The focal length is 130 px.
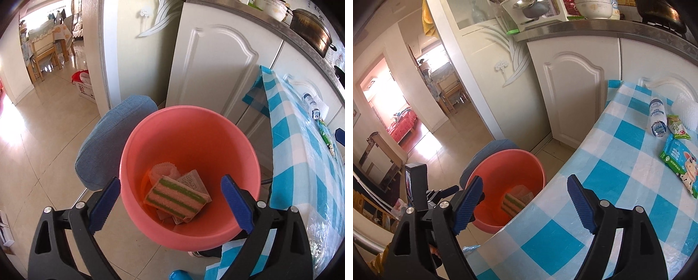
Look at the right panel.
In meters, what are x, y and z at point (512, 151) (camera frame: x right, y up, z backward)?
(-0.040, -0.025, -0.361)

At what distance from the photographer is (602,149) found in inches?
7.38

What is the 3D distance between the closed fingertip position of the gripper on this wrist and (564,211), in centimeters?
7.1

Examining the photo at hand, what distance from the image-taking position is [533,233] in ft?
0.454

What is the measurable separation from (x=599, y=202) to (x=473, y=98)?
0.559 m

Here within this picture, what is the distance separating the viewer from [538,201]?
0.167m

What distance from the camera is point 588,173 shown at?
171 mm

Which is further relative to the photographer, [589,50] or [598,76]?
[598,76]

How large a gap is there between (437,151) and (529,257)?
1.882m

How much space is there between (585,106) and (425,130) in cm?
309.5

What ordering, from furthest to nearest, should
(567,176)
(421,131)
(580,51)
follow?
(421,131) → (580,51) → (567,176)

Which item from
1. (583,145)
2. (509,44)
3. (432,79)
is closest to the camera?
(583,145)

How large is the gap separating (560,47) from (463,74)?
0.386 meters

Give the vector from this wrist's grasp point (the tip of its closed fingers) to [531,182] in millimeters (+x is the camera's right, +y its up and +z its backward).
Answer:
(14, -94, -296)

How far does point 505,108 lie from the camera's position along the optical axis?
2.209ft

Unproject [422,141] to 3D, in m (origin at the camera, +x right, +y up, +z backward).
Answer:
(-1.977, 0.013, -1.982)

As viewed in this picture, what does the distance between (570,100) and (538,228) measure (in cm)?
54.5

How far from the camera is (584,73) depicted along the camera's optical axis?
405 millimetres

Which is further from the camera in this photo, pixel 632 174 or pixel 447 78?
pixel 447 78

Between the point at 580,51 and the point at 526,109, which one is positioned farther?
the point at 526,109

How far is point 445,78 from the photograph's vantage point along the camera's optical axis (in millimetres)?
1723

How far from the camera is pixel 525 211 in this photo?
161 mm

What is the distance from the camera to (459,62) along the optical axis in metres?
0.395

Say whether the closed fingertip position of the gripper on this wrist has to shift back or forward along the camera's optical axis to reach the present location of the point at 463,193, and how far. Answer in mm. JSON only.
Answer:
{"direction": "back", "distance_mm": 44}

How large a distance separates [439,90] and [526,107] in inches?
77.01

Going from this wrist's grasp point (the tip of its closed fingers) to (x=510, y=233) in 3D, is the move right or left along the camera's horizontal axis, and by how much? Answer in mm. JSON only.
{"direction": "left", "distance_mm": 22}

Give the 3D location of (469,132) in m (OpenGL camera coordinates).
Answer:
(-0.722, 0.128, -1.564)
